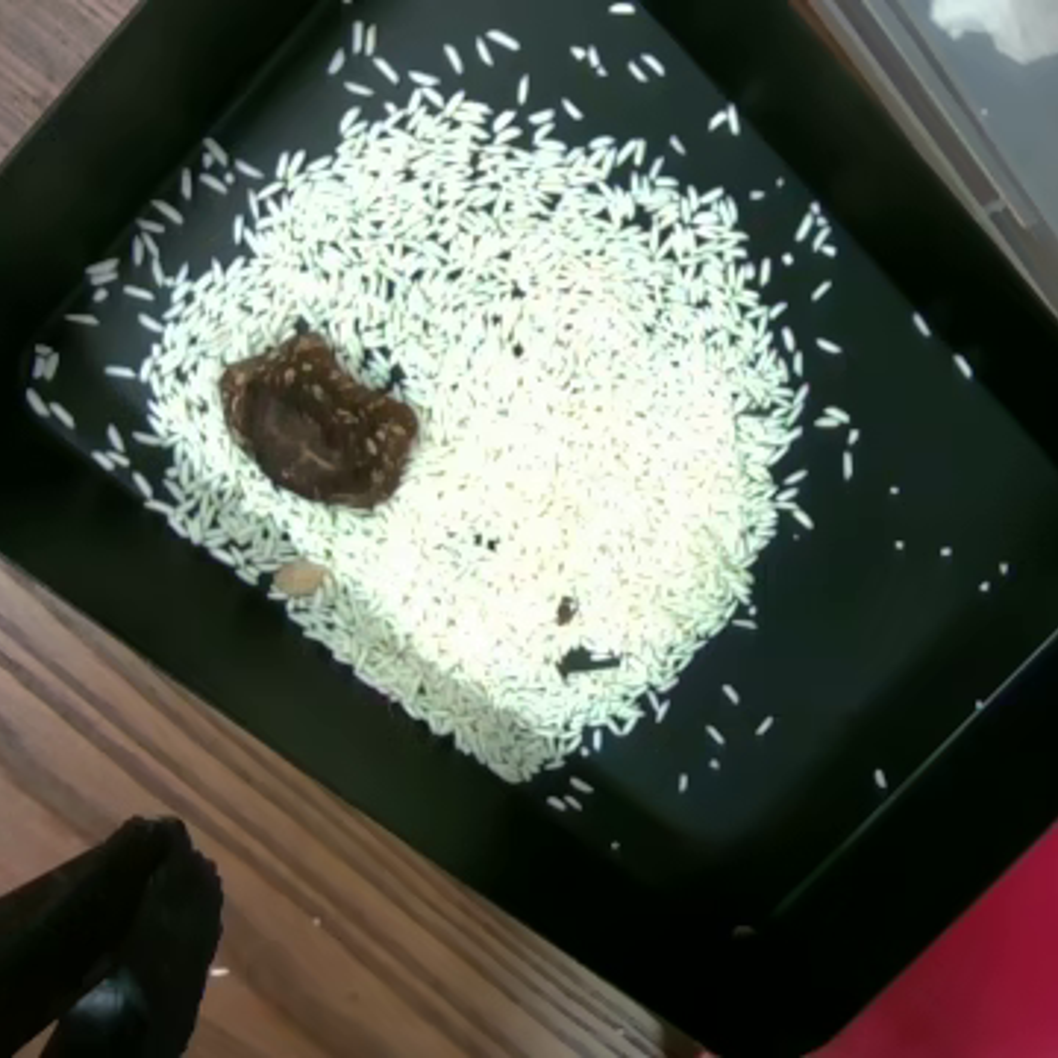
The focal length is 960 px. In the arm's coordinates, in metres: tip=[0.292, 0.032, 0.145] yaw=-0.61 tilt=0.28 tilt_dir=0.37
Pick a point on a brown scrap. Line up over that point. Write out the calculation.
Brown scrap: pixel (327, 430)
Going straight down, the gripper lands at: (573, 532)
Error right in the image ≈ -0.055 m
Error up in the image ≈ 0.028 m
Image right, in the arm's axes = (cos(yaw), sin(yaw)) = (cos(-0.61), sin(-0.61)) = (0.820, -0.573)
Image up, in the arm's axes = (-sin(yaw), cos(yaw)) = (0.573, 0.820)
Move = error right * image right + error up * image up = -0.055 * (0.820, -0.573) + 0.028 * (0.573, 0.820) = (-0.029, 0.054) m
Goal = tip + move = (0.292, 0.032) + (-0.029, 0.054) = (0.263, 0.086) m
Length of the move = sqrt((-0.029)^2 + 0.054^2) = 0.061 m
Already lined up (within 0.02 m)? 0.061 >= 0.02, so no
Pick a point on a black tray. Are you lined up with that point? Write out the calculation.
Black tray: pixel (777, 883)
Going straight down, the gripper lands at: (573, 532)
Error right in the image ≈ 0.059 m
Error up in the image ≈ -0.110 m
Image right, in the arm's axes = (cos(yaw), sin(yaw)) = (cos(-0.61), sin(-0.61)) = (0.820, -0.573)
Image up, in the arm's axes = (-sin(yaw), cos(yaw)) = (0.573, 0.820)
Move = error right * image right + error up * image up = 0.059 * (0.820, -0.573) + (-0.110) * (0.573, 0.820) = (-0.015, -0.124) m
Goal = tip + move = (0.292, 0.032) + (-0.015, -0.124) = (0.277, -0.092) m
Length of the move = sqrt((-0.015)^2 + (-0.124)^2) = 0.125 m
Lined up (within 0.02 m)? 0.125 >= 0.02, so no
